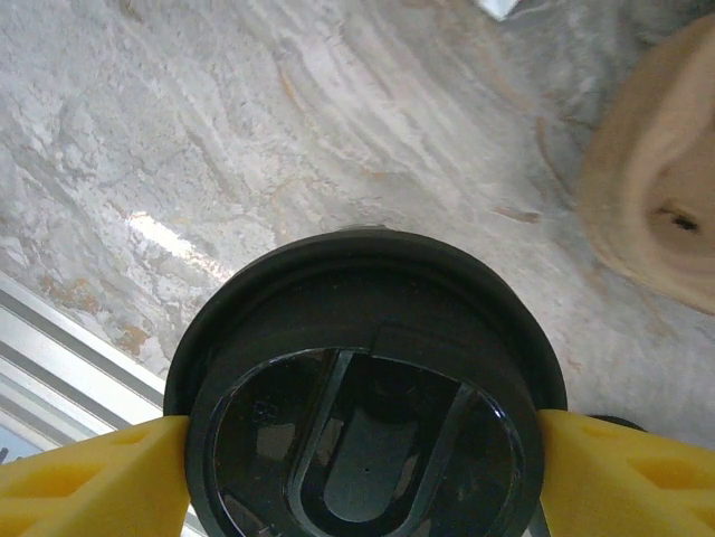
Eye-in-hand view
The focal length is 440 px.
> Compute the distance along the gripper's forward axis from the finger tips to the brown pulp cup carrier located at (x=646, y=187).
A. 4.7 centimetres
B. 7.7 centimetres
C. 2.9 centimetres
B
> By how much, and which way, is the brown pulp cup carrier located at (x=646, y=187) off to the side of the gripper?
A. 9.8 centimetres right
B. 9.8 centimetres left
A
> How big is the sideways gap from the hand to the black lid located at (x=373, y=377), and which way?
0.2 centimetres right
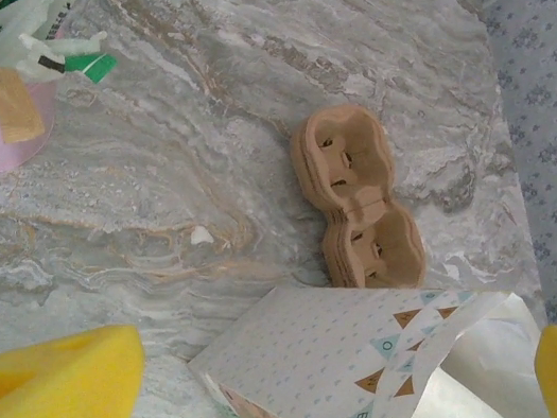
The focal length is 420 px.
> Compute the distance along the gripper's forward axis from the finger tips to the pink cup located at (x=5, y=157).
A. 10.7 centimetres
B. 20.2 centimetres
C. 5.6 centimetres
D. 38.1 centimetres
B
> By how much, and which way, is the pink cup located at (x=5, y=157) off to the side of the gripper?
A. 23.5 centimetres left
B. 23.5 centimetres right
A
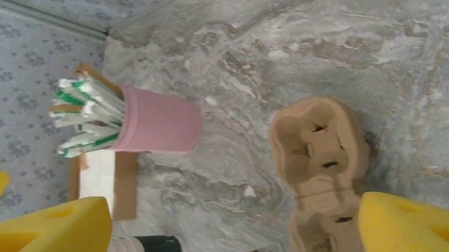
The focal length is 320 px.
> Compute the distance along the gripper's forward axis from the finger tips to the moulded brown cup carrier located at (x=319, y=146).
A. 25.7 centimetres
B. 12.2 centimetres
A
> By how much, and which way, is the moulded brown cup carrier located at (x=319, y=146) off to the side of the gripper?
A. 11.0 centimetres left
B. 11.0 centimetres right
B
